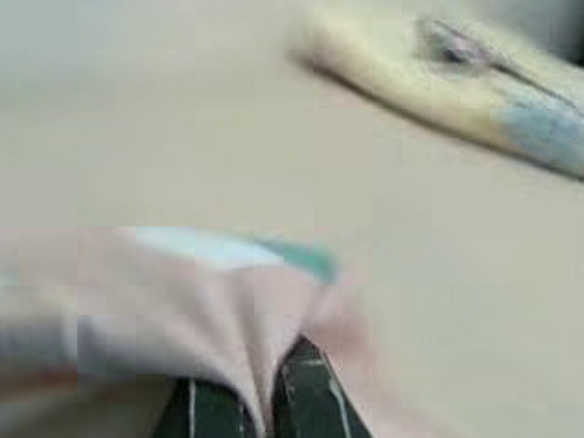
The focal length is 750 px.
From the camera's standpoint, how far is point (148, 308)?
0.094 metres

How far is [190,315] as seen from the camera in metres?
0.092

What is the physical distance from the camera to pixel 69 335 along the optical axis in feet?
0.306

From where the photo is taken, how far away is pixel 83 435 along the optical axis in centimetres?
9.9

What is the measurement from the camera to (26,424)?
0.330ft

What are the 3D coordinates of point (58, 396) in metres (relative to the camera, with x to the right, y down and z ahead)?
(-0.032, 0.024, 0.098)

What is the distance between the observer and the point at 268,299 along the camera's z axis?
97mm

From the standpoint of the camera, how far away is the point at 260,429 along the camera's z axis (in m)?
0.081

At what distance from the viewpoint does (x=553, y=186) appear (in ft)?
3.335

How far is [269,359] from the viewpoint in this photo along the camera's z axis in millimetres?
89

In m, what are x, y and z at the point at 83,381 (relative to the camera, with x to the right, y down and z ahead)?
(-0.028, 0.022, 0.097)

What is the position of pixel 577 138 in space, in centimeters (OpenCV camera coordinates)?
(38.6, -10.9, 107.1)
